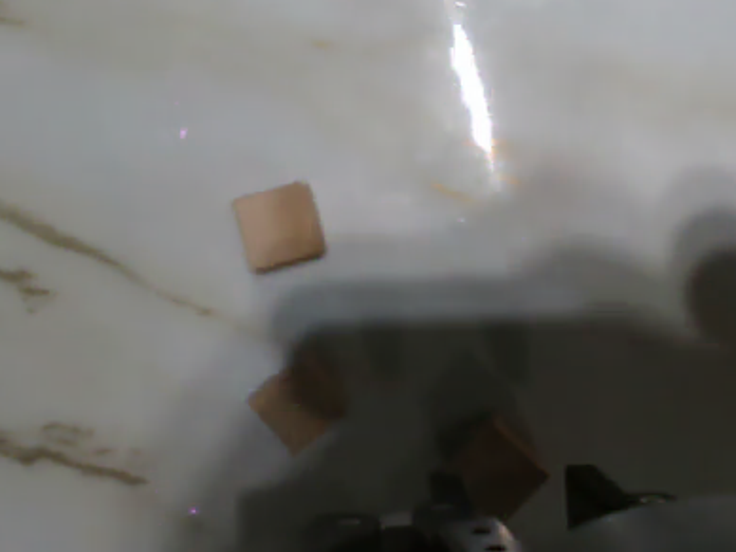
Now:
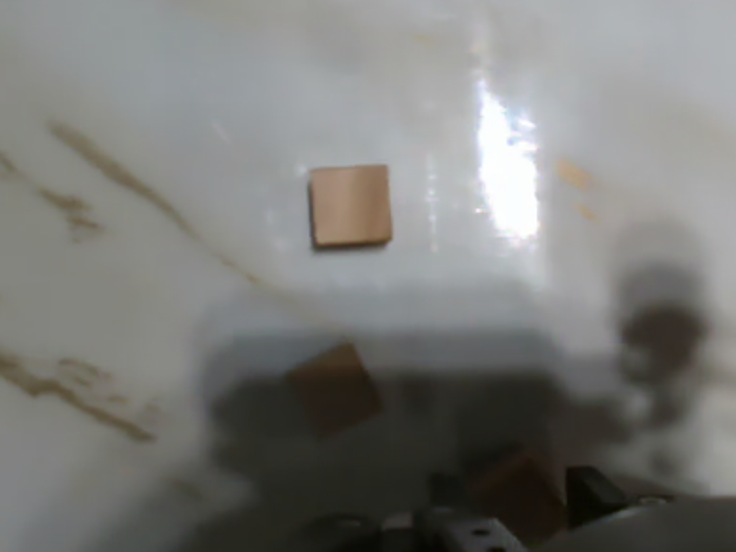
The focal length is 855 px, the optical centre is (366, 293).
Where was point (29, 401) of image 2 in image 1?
[23, 470]
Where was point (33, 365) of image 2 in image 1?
[19, 436]
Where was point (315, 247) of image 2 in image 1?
[256, 271]
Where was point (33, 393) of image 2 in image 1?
[25, 462]
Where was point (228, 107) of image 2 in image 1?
[145, 153]
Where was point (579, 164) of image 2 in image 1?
[494, 136]
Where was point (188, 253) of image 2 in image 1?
[139, 300]
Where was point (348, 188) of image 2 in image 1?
[273, 211]
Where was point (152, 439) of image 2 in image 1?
[143, 481]
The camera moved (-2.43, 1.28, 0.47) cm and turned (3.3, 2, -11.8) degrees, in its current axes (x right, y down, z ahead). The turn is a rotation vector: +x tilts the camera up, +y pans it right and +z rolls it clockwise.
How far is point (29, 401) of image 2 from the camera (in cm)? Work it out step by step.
In image 1: (23, 470)
Lens distortion: small
Corrected for the turn = (23, 470) rotated by (-3.3, -2, 11.8) degrees = (-51, 445)
Disparity in x = -51 - 29 = -80 px
Pixels from centre = -51 - 366 = -417 px
Depth = (focal length * move right - pixels from centre * move ahead) / disparity = (855 * (-2.43) - (-417) * 0.47) / (-80) = (-2077.65 - (-195.99)) / (-80) = -1881.66 / (-80) = 23.5 cm
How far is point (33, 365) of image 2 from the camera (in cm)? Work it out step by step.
In image 1: (19, 436)
Lens distortion: small
Corrected for the turn = (19, 436) rotated by (-3.3, -2, 11.8) degrees = (-47, 410)
Disparity in x = -47 - 33 = -80 px
Pixels from centre = -47 - 366 = -413 px
Depth = (focal length * move right - pixels from centre * move ahead) / disparity = (855 * (-2.43) - (-413) * 0.47) / (-80) = (-2077.65 - (-194.11)) / (-80) = -1883.54 / (-80) = 23.5 cm
